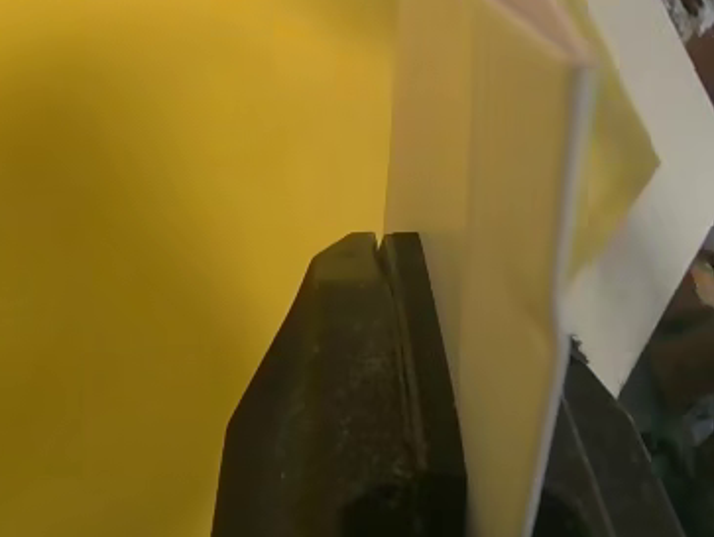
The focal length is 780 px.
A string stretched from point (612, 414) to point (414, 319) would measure 0.018 meters.
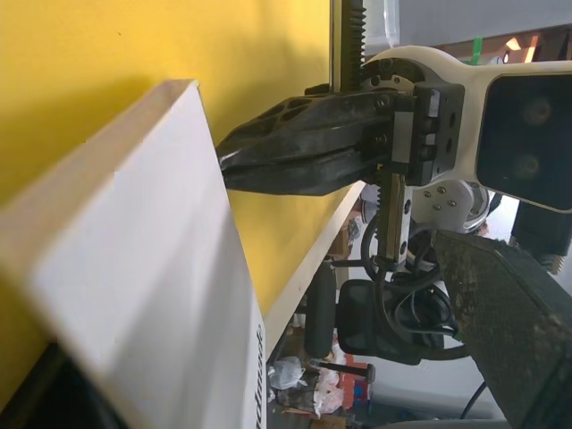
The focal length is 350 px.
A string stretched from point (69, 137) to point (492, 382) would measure 0.099 meters.
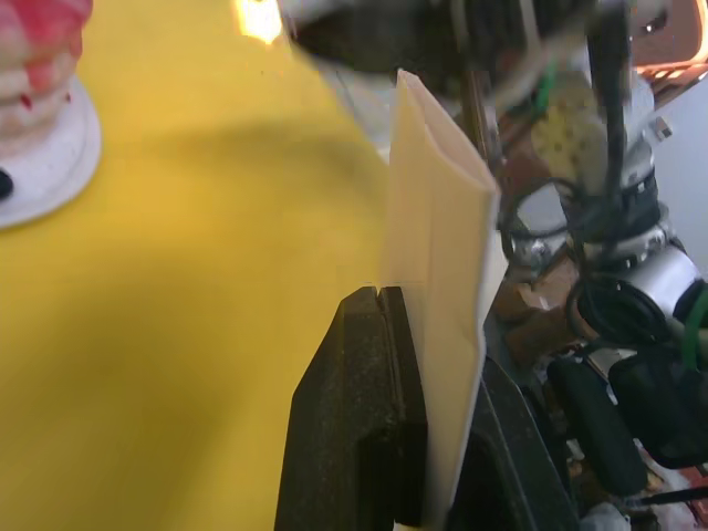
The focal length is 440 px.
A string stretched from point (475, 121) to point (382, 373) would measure 0.156 meters.
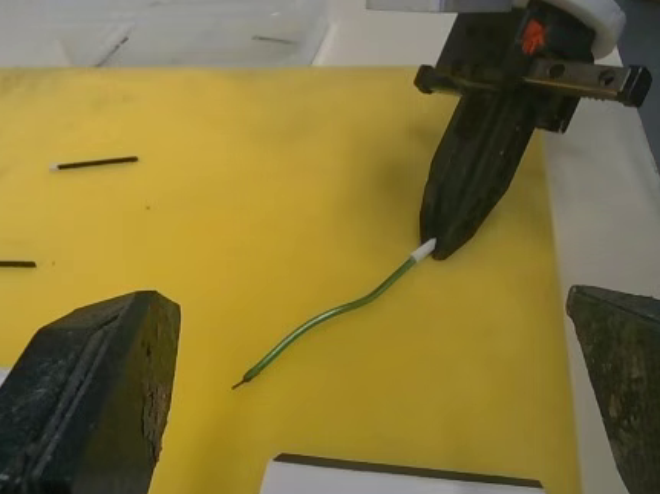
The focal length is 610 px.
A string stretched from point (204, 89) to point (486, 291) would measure 0.246 meters.
